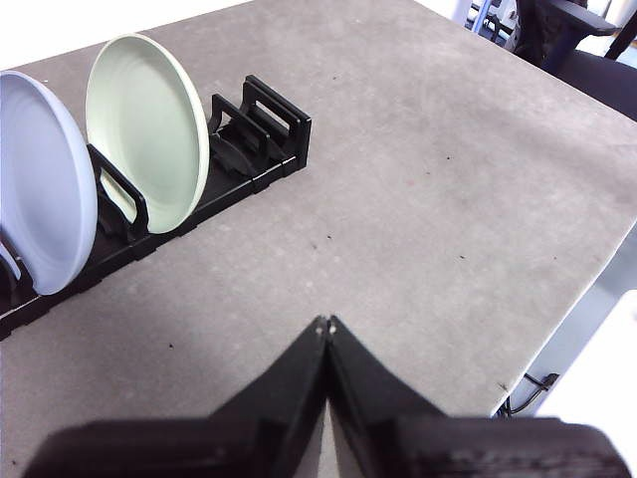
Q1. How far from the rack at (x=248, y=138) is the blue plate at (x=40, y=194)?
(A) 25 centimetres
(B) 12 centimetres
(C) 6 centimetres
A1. A

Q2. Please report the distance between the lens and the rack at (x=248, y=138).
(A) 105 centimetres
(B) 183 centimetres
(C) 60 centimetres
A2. C

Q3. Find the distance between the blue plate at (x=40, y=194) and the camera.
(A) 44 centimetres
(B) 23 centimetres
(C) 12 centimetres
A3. A

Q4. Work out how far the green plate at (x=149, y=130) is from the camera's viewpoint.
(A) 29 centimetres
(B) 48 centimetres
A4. B

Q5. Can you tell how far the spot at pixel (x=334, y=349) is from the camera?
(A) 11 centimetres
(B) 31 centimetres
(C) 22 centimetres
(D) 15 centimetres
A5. A

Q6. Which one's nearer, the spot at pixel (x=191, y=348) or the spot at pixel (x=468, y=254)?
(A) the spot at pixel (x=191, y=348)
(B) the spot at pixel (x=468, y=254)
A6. A

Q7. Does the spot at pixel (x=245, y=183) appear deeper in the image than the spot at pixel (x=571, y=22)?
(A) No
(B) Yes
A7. A

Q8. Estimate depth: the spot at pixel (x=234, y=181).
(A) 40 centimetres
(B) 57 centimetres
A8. B

